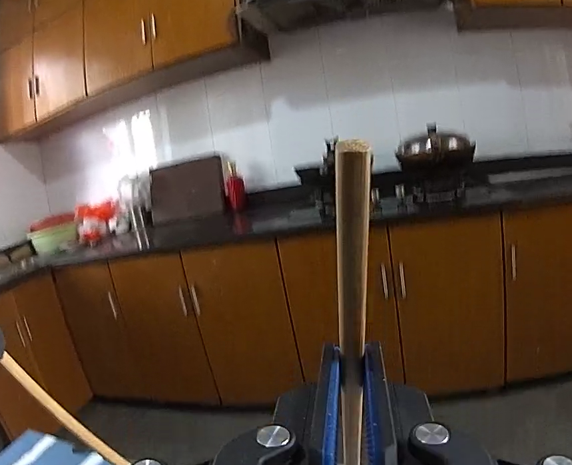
Which one is farther, camera-wise: the spot at pixel column 458, row 325 or the spot at pixel column 40, row 296? Reply in plain English.
=> The spot at pixel column 40, row 296 is further.
How distant is the spot at pixel column 237, row 53 from the spot at pixel column 40, row 296? Reply in plain English.
=> Roughly 1.39 meters in a straight line.
Okay, the spot at pixel column 36, row 99 versus the spot at pixel column 289, row 345: which one's closer to the camera? Reply in plain English.
=> the spot at pixel column 289, row 345
What's the distance from my viewpoint to the spot at pixel column 168, row 418? Reply in plain English.
=> Maybe 1.65 meters.
Find the distance between the spot at pixel column 53, row 93 and the camera. Reply in plain English.
=> Depth: 1.80 meters.
How far away from the viewer does the spot at pixel column 237, row 53 sit? Reply in plain English.
=> 1.66 meters, roughly.
Measure the straight-line distance from the spot at pixel column 289, row 345 to the spot at pixel column 168, row 418. Reply in plain English.
=> Roughly 0.70 meters in a straight line.
I'd like to know the distance between the spot at pixel column 53, row 93 and the spot at pixel column 36, row 99. Reply in plain English.
=> Somewhere around 0.15 meters.
